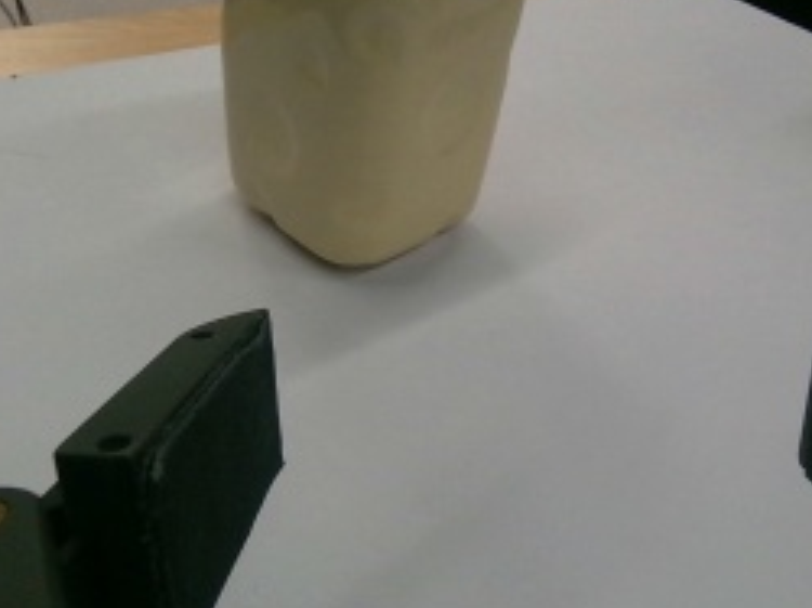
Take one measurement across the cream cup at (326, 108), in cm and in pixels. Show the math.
True size: about 10.0 cm
Opposite edges: (225, 108), (498, 108)
Size in the image = 498 - 225 = 273 px
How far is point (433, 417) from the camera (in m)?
0.228
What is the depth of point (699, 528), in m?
0.216
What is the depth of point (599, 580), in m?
0.197
